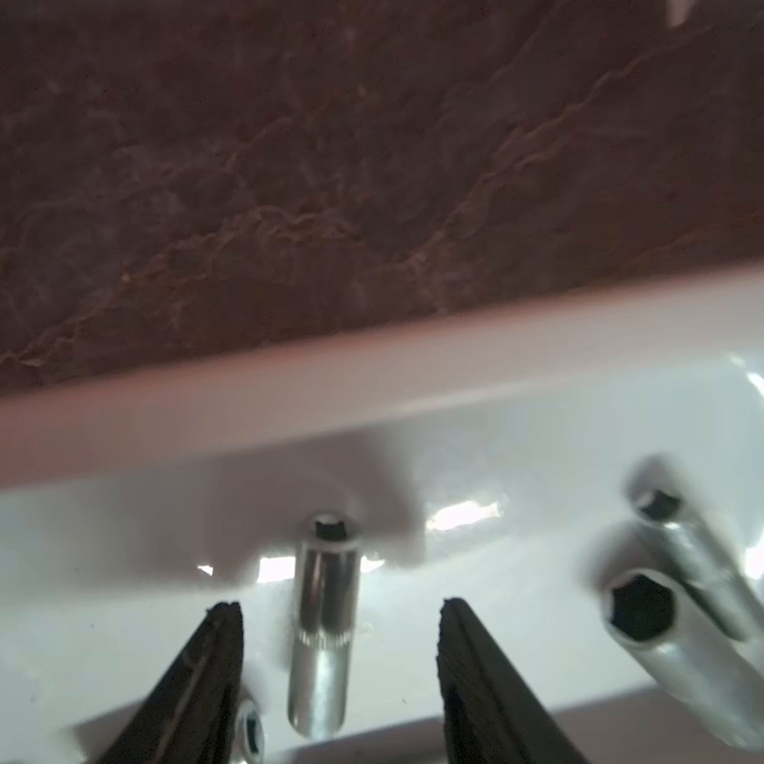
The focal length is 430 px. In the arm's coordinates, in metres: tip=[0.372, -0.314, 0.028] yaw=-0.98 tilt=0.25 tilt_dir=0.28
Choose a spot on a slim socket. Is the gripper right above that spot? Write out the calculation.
Slim socket: at (328, 561)
Where the gripper would land: (340, 621)
Gap right in the image ≈ -0.002 m
Gap up in the image ≈ 0.012 m
Image right, in the arm's axes = (cos(yaw), sin(yaw)) = (cos(-0.98), sin(-0.98)) = (0.557, -0.830)
Image up, in the arm's axes = (-sin(yaw), cos(yaw)) = (0.830, 0.557)
Move = gap right × image right + gap up × image up = -0.002 × (0.557, -0.830) + 0.012 × (0.830, 0.557) = (0.009, 0.008) m
New position = tip + move = (0.372, -0.314) + (0.009, 0.008) = (0.381, -0.306) m
Distance to move = √(0.009² + 0.008²) = 0.012 m
Lined up (within 0.02 m)? 0.012 < 0.02, so yes
